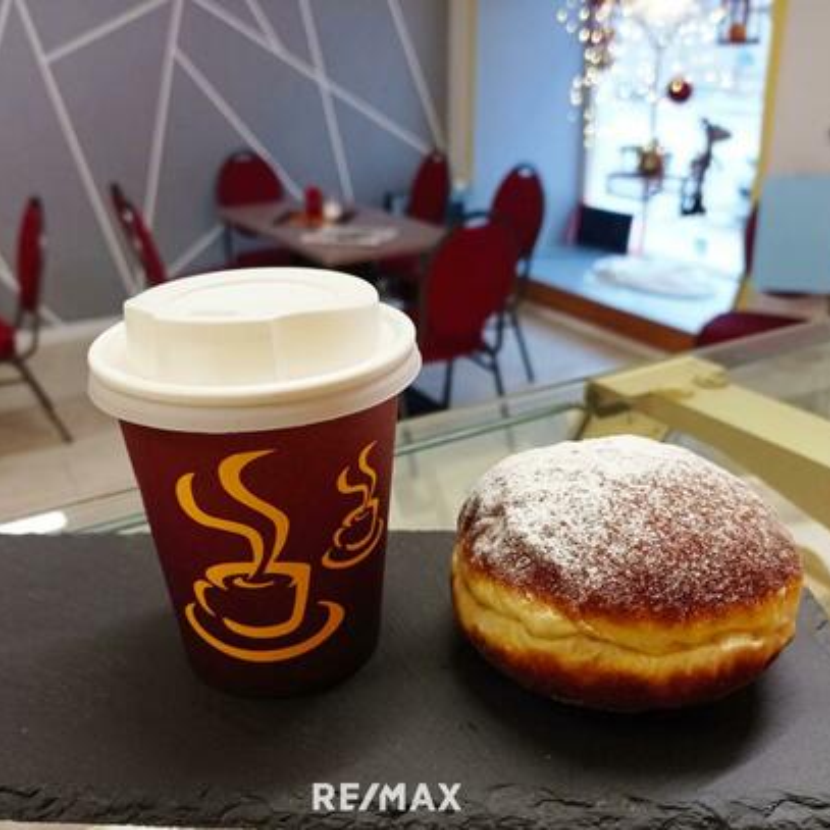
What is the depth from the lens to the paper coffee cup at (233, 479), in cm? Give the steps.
Edge pixels: (267, 266), (267, 694)
True size parallel to the image plane ~ 22.8 cm
Size in pixels = 694 - 266 = 428 px
Focal length ~ 880 px
Depth = focal length * true size / size in pixels = 880 * 22.8 / 428 = 46.9 cm
